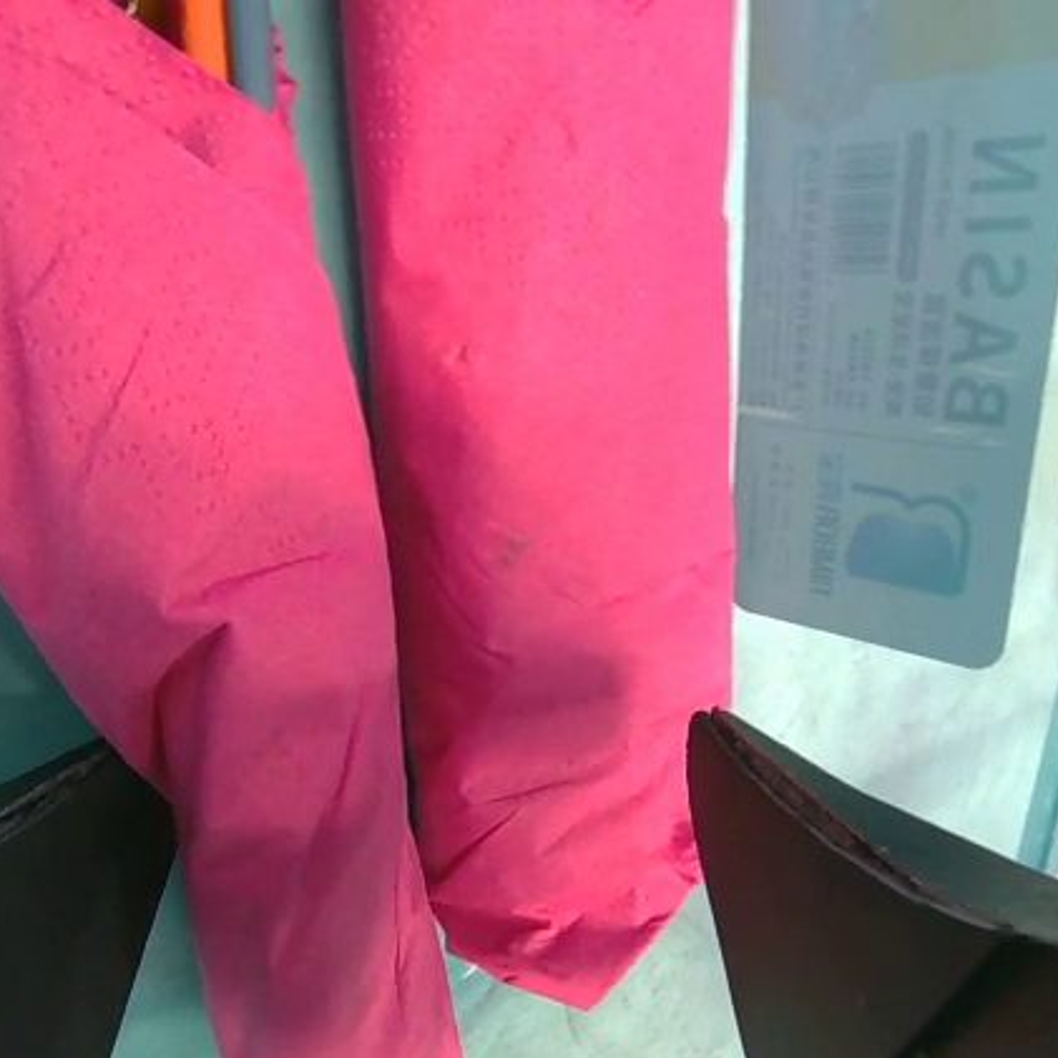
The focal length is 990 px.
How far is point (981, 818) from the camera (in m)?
0.36
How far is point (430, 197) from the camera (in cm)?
12.7
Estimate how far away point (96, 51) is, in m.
0.10
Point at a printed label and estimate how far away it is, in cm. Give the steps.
Pixel: (905, 199)
Endpoints: (841, 635), (921, 78)
Span in pixels = sqrt((921 - 841)**2 + (635 - 78)**2) = 563 px
Physical span ~ 8.4 cm
Distance from the camera = focal length * physical span / span in pixels = 990 * 8.4 / 563 = 14.8 cm
